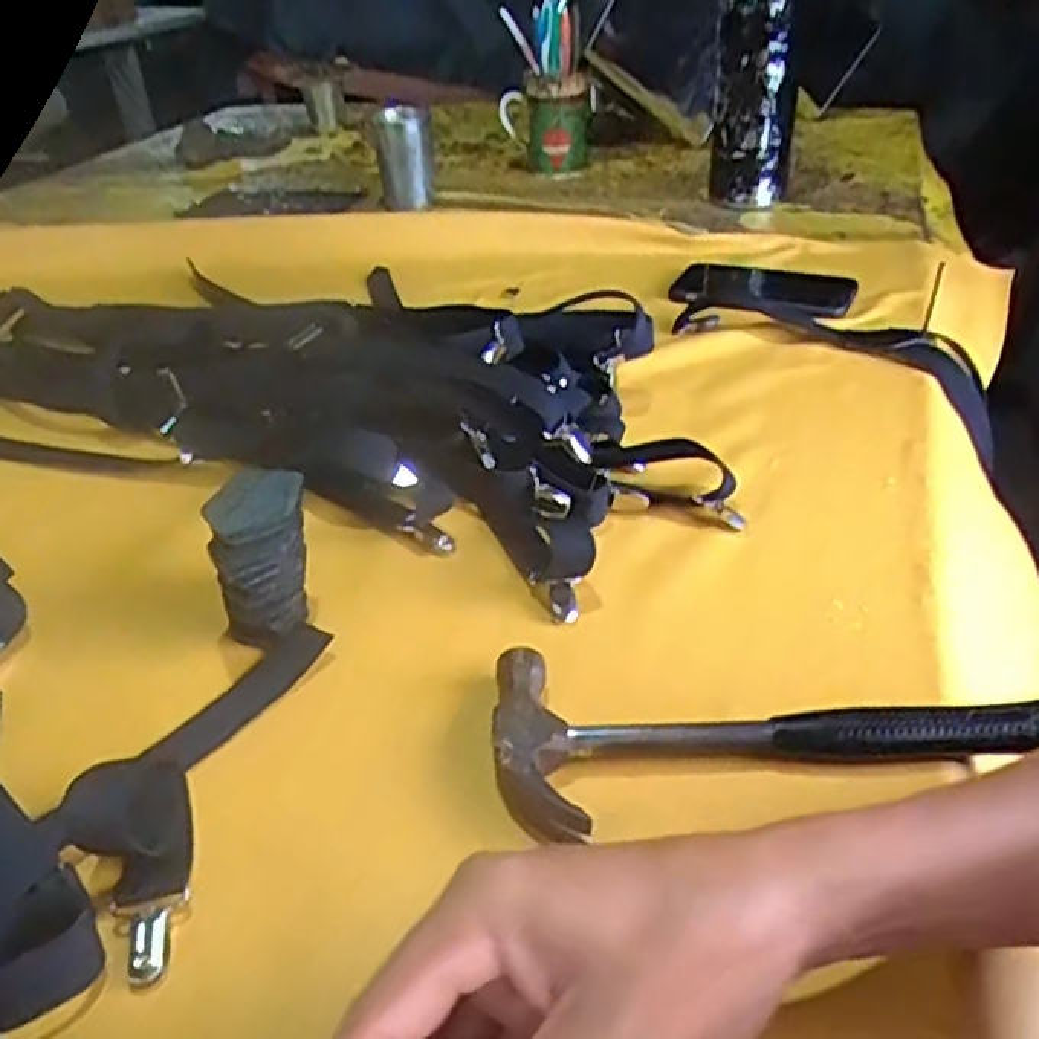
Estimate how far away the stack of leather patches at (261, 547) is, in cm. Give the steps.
Opposite edges: (251, 467), (257, 647)
True span: about 8.9 cm
Span in pixels = sqrt((257 - 251)^2 + (647 - 467)^2) = 180 px
Focal length: about 910 px
Distance from the camera = focal length * true span / span in pixels = 910 * 8.9 / 180 = 45.0 cm
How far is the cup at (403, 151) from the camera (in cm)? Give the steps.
Opposite edges: (399, 104), (411, 211)
True span: about 12.1 cm
Span in pixels = sqrt((411 - 399)^2 + (211 - 104)^2) = 108 px
Distance from the camera = focal length * true span / span in pixels = 910 * 12.1 / 108 = 102.0 cm
